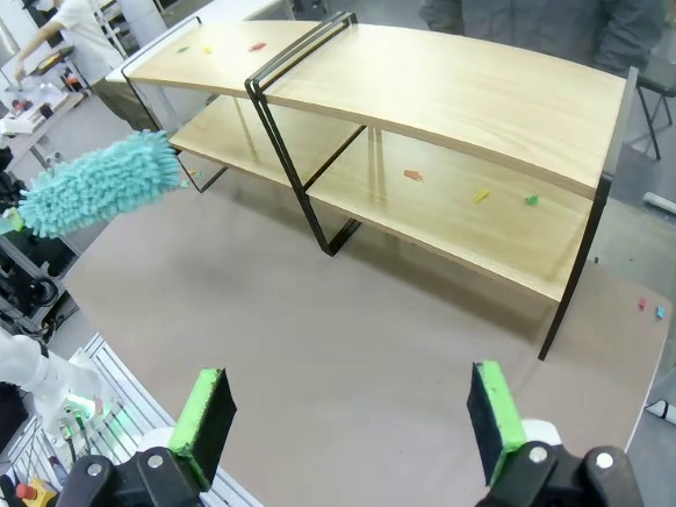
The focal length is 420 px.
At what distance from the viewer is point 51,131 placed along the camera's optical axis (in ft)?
12.806

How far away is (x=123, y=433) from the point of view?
0.784m

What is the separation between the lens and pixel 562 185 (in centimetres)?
31.5

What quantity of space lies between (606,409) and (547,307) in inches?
7.27

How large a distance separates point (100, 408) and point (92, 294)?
0.267m

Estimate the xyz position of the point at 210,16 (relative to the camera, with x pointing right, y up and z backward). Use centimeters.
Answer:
(-63.5, 119.6, -181.9)

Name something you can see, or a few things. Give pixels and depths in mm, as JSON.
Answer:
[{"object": "shelves", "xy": [460, 93], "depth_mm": 397}, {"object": "duster", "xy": [95, 187], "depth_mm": 542}]

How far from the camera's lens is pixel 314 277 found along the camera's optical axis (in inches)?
28.88

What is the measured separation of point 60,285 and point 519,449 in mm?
2591

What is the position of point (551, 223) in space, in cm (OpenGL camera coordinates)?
(27.3, 4.0, -49.0)

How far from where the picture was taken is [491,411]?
0.334 feet

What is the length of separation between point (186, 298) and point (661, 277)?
1662 millimetres

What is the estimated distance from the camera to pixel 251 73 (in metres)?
0.534

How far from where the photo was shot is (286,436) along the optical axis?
1.880ft

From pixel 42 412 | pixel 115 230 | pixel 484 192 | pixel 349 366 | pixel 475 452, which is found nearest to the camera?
pixel 475 452

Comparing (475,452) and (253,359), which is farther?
(253,359)

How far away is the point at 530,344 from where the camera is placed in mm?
562

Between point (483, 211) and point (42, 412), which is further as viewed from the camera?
point (42, 412)
